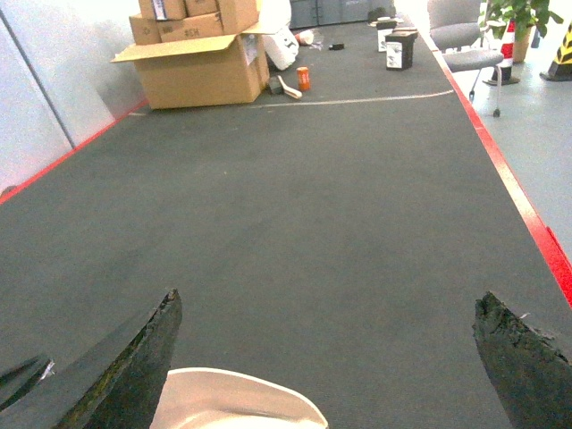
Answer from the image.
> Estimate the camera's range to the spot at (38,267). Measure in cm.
71.1 cm
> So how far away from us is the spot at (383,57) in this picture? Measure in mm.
1771 mm
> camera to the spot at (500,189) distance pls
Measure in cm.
74.4 cm
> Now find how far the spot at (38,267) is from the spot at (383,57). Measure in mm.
1697 mm
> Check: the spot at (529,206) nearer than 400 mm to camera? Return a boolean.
false
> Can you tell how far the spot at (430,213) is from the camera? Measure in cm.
71.4 cm
